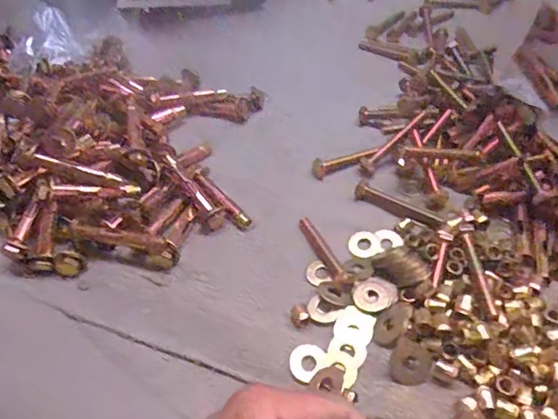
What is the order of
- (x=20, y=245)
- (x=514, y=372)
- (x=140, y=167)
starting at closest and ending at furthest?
(x=514, y=372)
(x=20, y=245)
(x=140, y=167)

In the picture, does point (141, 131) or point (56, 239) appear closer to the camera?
point (56, 239)

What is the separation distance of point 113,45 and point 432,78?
30.3cm

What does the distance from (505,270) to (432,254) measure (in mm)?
43

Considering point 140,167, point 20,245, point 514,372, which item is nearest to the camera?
point 514,372

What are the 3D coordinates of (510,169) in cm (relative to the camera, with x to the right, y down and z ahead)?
(15.5, -2.7, 33.2)

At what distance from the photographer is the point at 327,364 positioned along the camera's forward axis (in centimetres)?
26.8

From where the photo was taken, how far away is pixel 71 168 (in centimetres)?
32.4

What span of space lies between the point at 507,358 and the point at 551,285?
6.3 centimetres

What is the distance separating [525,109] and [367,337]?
0.205 meters

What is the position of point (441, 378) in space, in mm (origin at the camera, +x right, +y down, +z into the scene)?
(83, 86, 253)

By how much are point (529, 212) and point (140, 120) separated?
27.9cm

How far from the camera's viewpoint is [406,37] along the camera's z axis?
1.614 feet

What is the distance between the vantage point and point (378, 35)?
49.6cm

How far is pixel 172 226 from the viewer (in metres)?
0.334

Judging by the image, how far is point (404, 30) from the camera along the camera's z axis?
49.8cm

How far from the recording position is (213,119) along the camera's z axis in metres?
0.419

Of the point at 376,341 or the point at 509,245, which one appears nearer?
the point at 376,341

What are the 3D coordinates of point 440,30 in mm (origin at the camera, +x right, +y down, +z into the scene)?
(157, -173, 482)

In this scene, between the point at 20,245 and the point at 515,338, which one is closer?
the point at 515,338

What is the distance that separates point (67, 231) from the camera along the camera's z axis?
1.047 ft

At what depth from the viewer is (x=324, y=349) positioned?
0.274 m
